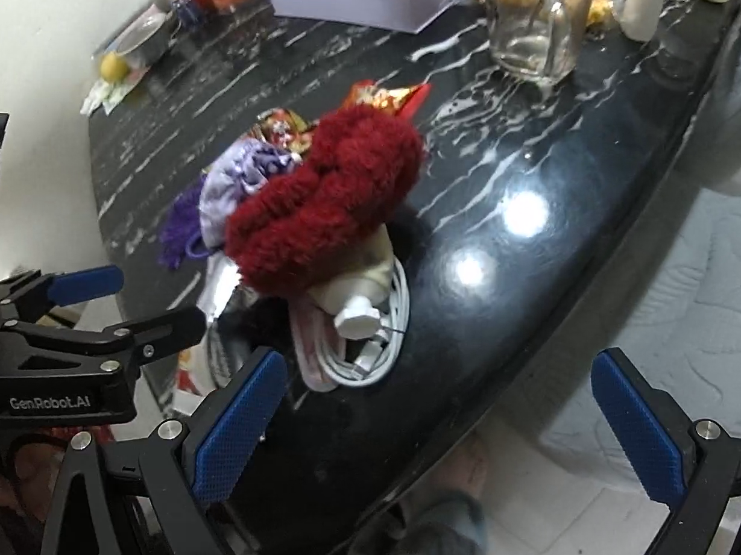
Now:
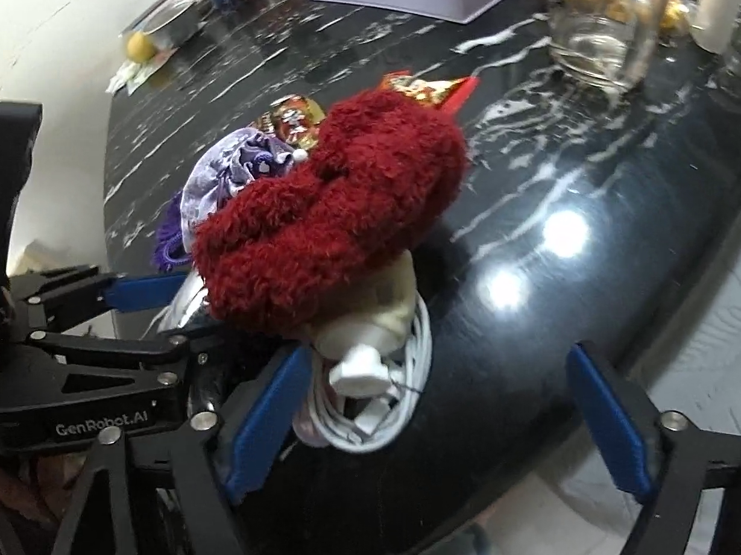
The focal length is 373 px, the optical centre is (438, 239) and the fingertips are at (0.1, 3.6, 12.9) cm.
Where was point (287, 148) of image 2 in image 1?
[285, 153]
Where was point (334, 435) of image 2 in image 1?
[339, 376]
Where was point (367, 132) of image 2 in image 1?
[349, 137]
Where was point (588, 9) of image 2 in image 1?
[523, 14]
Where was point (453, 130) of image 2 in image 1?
[411, 131]
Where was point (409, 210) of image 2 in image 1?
[384, 190]
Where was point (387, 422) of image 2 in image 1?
[381, 361]
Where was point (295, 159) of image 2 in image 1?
[294, 161]
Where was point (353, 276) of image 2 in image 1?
[349, 240]
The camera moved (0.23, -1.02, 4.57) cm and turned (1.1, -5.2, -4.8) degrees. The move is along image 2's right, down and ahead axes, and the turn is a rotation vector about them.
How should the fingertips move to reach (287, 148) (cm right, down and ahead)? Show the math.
Match in image 1: (285, 153)
Lens distortion: small
Without the rotation = (285, 153) rotated by (-1.1, 5.2, 4.8) degrees = (331, 152)
Parallax in x = 331 - 287 = 44 px
Pixels from centre = 331 - 438 = -107 px
Depth = (focal length × move right - pixels from centre × move ahead) / parallax = (373 × 0.23 - (-107) × 4.57) / 44 = (85.79 - (-488.99)) / 44 = 574.78 / 44 = 13.1 cm
Right of the camera ≈ -5.8 cm
Down from the camera ≈ -3.5 cm
Offset = (right, down, depth) - fingertips = (-5.8, -3.5, 13.1) - (0.1, 3.6, 12.9) = (-5.9, -7.1, 0.2) cm
Between the fingers? no
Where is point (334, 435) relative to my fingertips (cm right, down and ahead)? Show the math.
Match in image 1: (339, 376)
Lens distortion: too large to triangulate
Estimated depth ≈ 13.1 cm
Right of the camera ≈ -4.2 cm
Down from the camera ≈ 7.9 cm
Offset = (right, down, depth) - fingertips = (-4.2, 7.9, 13.1) - (0.1, 3.6, 12.9) = (-4.3, 4.3, 0.2) cm
Between the fingers? no
